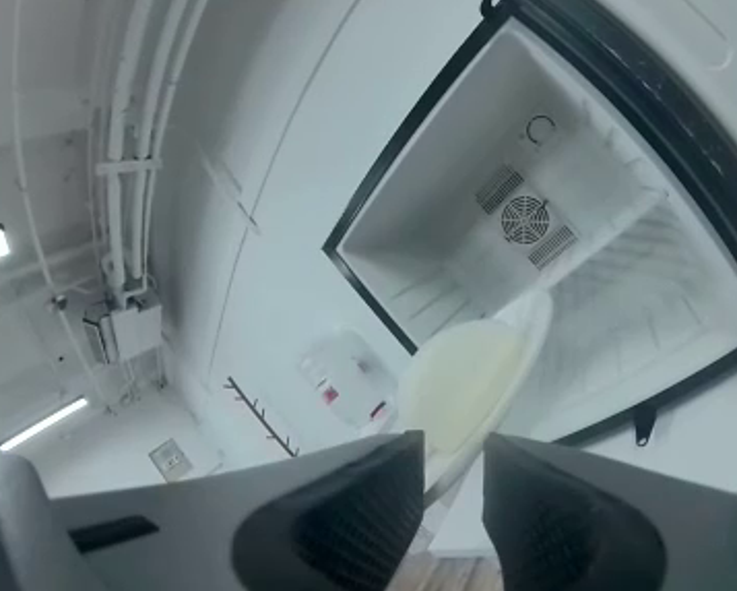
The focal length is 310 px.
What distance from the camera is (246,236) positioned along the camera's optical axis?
71.76 inches

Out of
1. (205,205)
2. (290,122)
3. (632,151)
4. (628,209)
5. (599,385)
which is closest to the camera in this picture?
(632,151)

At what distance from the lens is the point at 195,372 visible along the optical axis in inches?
136.50

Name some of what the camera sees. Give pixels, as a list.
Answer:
- pale disc (471, 377)

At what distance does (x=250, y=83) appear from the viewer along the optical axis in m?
1.414

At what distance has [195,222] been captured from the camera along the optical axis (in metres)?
2.186

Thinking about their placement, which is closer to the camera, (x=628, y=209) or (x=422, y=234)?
(x=628, y=209)

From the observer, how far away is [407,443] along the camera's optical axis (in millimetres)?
108

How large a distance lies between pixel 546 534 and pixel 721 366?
33.4 cm

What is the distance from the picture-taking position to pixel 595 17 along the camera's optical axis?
144 millimetres

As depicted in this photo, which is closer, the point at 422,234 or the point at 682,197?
the point at 682,197

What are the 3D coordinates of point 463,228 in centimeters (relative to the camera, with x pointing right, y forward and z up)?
(17.0, 54.6, 12.4)

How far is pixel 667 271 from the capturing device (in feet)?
1.103

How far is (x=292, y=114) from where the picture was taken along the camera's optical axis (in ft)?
4.308

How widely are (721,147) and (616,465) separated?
249mm

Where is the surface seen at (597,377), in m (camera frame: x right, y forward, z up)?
(0.318, 0.360, -0.124)

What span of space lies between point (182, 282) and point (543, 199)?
2.975 meters

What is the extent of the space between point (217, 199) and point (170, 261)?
1.250 metres
